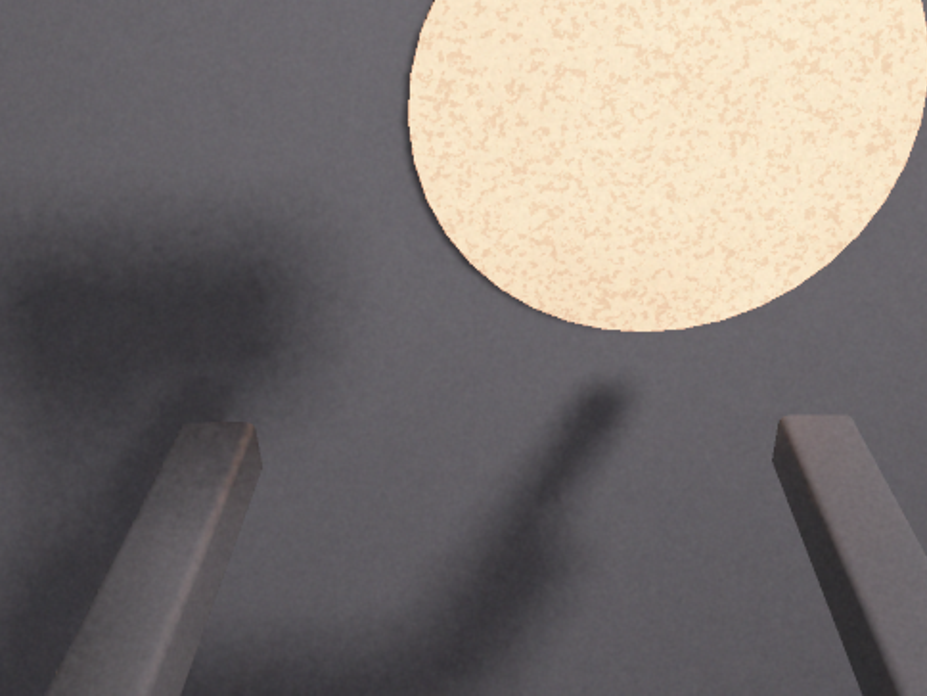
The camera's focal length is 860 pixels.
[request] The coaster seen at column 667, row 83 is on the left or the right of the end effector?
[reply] right
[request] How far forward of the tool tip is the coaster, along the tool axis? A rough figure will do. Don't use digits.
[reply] two inches
